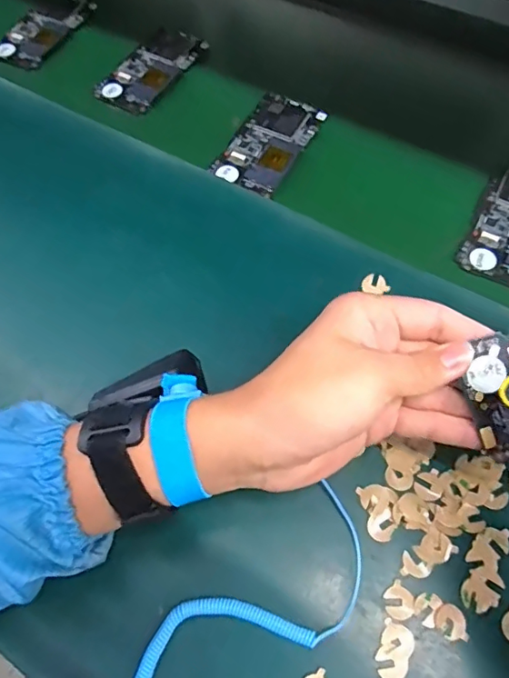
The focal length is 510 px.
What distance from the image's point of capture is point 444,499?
1.028 feet

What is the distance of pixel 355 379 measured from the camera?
0.236 metres

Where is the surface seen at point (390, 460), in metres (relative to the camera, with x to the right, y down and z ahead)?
(0.087, 0.078, 0.325)

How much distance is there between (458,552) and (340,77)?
24.43 inches

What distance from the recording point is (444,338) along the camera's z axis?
274 millimetres

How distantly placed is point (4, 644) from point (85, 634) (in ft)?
0.148

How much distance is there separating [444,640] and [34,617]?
23.7 centimetres

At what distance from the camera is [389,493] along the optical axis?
31.6 cm

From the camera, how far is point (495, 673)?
27.6cm

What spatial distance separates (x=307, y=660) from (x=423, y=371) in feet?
0.561

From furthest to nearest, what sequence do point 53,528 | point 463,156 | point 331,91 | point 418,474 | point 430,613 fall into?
1. point 331,91
2. point 463,156
3. point 418,474
4. point 430,613
5. point 53,528

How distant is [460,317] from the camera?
272 millimetres

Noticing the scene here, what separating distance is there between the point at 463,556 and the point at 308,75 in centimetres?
63.6

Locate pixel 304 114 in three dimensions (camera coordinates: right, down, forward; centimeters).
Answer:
(4.7, -21.5, 48.5)

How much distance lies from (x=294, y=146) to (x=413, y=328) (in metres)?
0.259

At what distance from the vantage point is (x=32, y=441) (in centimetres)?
26.6

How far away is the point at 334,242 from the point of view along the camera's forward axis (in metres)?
0.399

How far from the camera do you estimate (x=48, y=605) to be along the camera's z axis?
12.01 inches

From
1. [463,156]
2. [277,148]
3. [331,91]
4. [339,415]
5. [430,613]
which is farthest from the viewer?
[331,91]

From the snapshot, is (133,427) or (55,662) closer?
(133,427)

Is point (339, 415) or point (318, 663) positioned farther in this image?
point (318, 663)

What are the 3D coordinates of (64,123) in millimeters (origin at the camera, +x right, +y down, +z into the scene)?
(-178, -201, 475)

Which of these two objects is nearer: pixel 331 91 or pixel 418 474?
pixel 418 474
